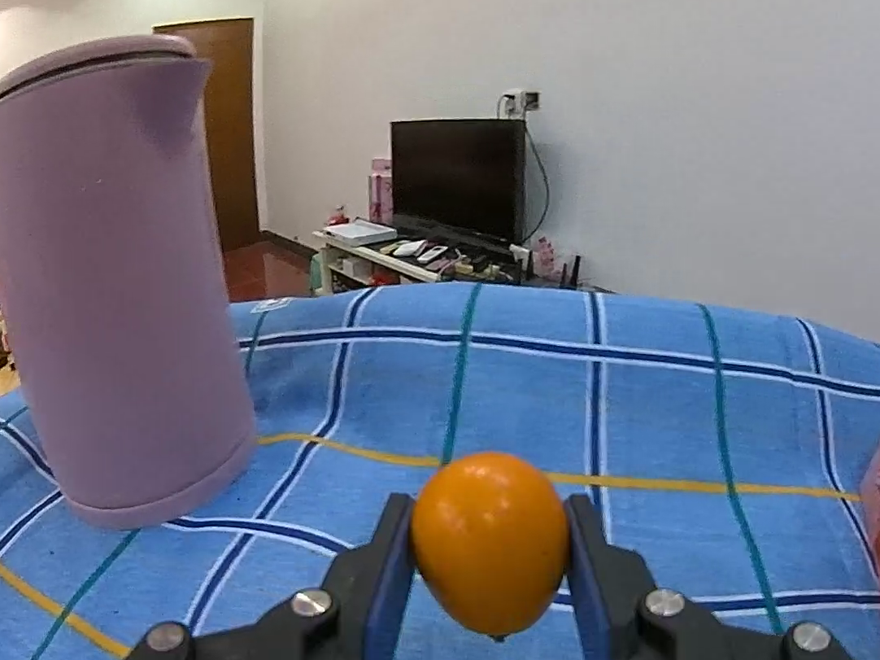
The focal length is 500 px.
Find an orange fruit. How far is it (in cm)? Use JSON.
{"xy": [491, 541], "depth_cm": 9.6}
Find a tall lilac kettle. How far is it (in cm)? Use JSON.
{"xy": [98, 200], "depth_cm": 14.5}
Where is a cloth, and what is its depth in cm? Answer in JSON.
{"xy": [730, 475], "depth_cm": 25.2}
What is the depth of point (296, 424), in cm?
28.4
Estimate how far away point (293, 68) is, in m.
2.879
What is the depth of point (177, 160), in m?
0.173
